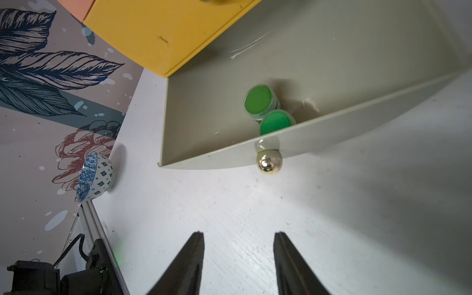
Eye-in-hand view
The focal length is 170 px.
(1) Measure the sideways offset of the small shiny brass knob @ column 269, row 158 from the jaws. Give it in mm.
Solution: 27 right
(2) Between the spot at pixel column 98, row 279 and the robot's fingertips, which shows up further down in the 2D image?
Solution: the spot at pixel column 98, row 279
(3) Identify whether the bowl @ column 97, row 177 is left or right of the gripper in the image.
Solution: left
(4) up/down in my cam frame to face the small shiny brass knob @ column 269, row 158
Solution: up
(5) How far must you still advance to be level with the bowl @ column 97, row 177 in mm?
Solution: 249
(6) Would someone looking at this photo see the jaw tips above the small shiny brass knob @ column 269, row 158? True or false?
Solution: false
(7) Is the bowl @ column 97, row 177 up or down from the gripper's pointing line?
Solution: down
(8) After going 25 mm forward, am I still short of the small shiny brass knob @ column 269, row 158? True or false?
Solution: true
